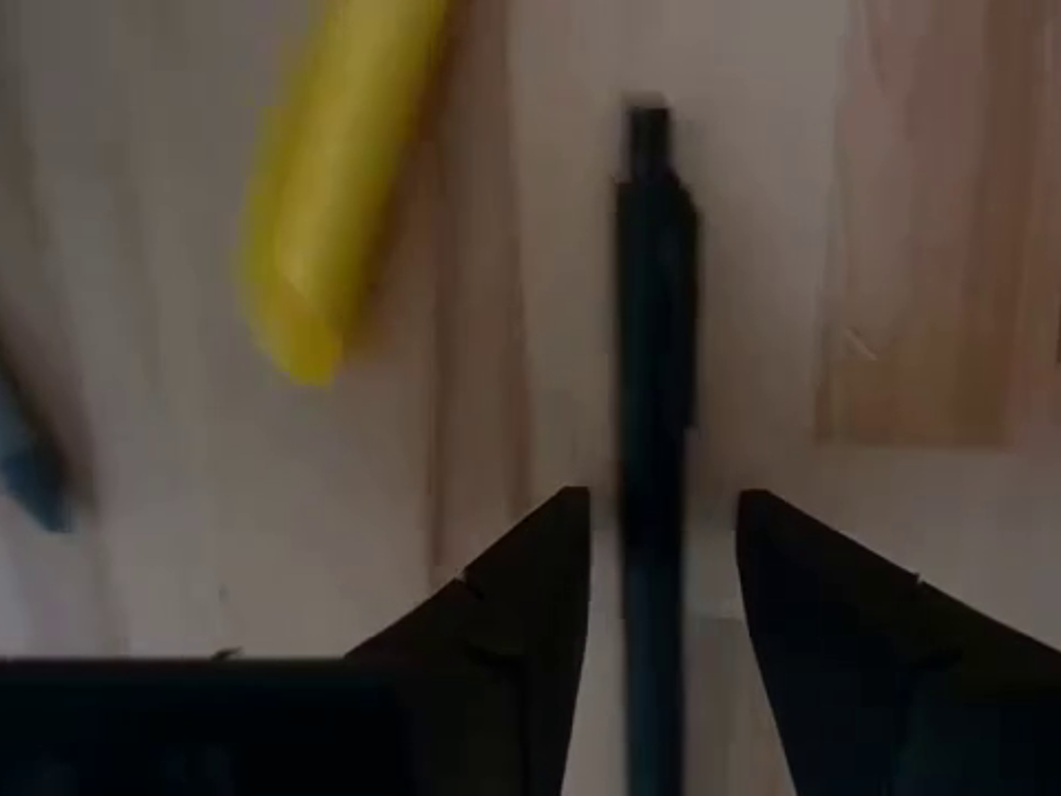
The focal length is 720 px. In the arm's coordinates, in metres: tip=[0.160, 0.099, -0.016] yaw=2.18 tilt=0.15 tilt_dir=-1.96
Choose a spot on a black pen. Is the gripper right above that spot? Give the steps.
Black pen: pixel (653, 332)
Where the gripper would land: (678, 528)
Gap right in the picture ≈ -0.003 m
Gap up in the picture ≈ 0.030 m
Picture right, in the arm's axes = (cos(yaw), sin(yaw)) = (cos(2.18), sin(2.18)) = (-0.572, 0.820)
Picture up, in the arm's axes = (-sin(yaw), cos(yaw)) = (-0.820, -0.572)
Move = gap right × picture right + gap up × picture up = -0.003 × (-0.572, 0.820) + 0.030 × (-0.820, -0.572) = (-0.023, -0.020) m
Goal = tip + move = (0.160, 0.099) + (-0.023, -0.020) = (0.137, 0.079) m
Length of the move = √((-0.023)² + (-0.020)²) = 0.030 m
Lined up (within 0.02 m)? 0.030 ≥ 0.02, so no
